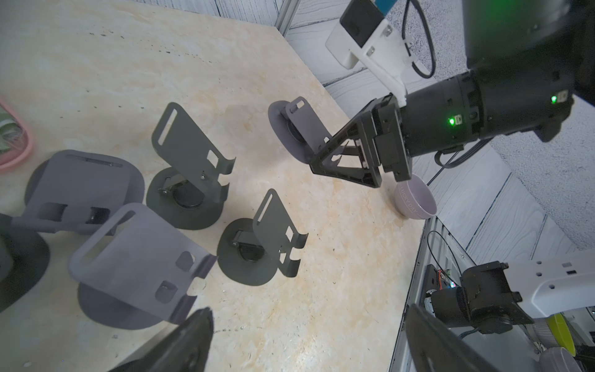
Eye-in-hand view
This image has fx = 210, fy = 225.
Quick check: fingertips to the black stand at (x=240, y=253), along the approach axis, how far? About 0.141 metres
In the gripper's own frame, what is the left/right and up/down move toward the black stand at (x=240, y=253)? Left 0.080 metres / down 0.090 metres
